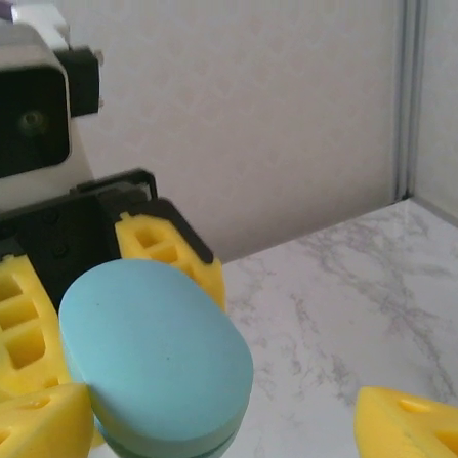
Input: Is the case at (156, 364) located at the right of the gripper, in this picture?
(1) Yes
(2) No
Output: (2) No
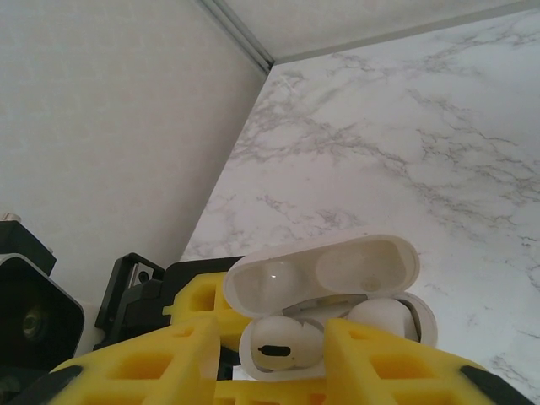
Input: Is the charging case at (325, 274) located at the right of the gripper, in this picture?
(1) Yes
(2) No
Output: (1) Yes
